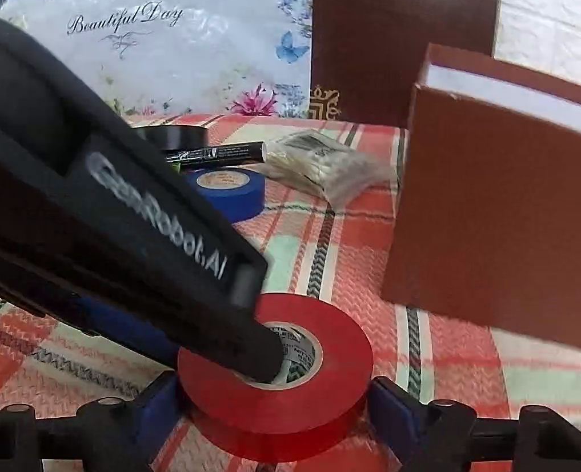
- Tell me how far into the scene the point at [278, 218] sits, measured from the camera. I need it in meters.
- 0.267 meters
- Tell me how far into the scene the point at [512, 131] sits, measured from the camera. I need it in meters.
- 0.136 meters
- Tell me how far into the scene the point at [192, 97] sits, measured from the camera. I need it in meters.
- 0.492 meters
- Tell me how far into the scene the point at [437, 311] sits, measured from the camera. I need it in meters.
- 0.192 meters
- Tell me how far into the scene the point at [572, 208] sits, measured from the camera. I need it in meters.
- 0.141 meters
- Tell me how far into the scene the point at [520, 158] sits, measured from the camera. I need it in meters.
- 0.140 meters
